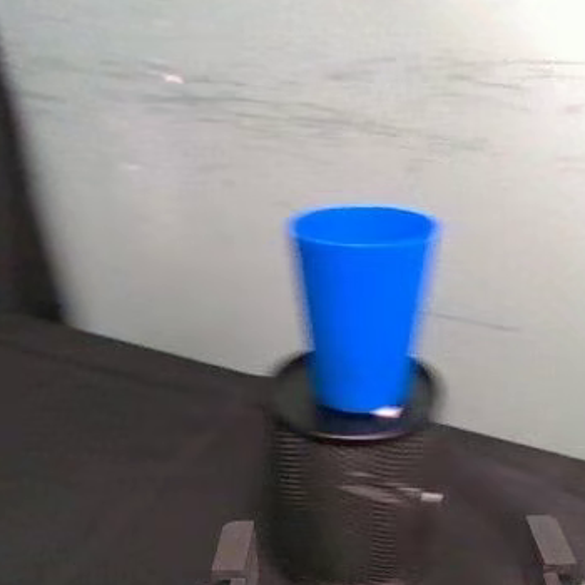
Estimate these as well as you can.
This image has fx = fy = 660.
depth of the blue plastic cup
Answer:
Approx. 25.9 cm.
